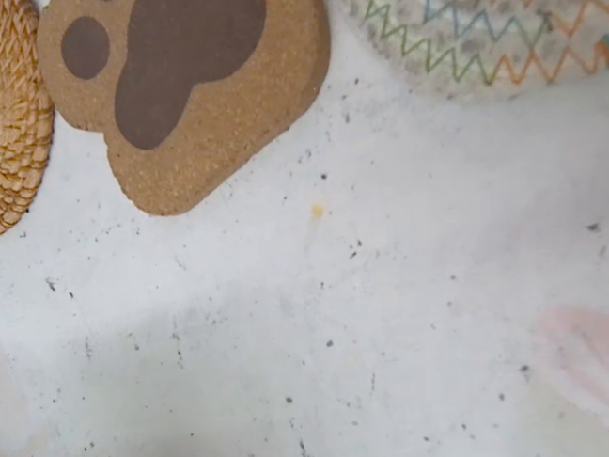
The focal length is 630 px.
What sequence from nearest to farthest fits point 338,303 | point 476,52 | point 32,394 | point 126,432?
1. point 476,52
2. point 338,303
3. point 126,432
4. point 32,394

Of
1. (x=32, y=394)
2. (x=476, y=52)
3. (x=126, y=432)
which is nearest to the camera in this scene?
(x=476, y=52)

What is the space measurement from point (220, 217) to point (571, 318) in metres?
0.106

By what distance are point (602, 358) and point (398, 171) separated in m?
0.065

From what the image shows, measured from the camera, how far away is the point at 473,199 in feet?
0.526

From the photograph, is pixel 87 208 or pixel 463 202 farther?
pixel 87 208

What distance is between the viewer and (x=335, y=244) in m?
0.181

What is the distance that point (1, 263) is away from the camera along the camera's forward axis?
0.266 meters

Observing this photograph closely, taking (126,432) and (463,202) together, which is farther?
(126,432)

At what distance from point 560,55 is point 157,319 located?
14.7 centimetres

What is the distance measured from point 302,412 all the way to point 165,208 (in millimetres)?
76

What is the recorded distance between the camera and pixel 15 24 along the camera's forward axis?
9.64 inches

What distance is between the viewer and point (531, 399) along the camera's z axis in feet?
0.506

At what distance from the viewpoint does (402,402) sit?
17.2cm

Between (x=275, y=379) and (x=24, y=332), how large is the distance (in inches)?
5.02

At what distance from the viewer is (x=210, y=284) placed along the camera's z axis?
0.674 ft

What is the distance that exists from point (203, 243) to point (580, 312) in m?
0.114

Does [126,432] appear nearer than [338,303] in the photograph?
No

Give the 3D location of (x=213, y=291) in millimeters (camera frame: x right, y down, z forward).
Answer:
(-30, 21, 205)

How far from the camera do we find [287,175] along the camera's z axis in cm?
18.9

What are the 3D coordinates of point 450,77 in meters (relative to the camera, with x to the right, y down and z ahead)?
(0.034, -0.033, 0.156)

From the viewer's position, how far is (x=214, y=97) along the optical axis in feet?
0.632

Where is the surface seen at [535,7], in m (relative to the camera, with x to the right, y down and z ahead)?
(0.051, -0.045, 0.146)
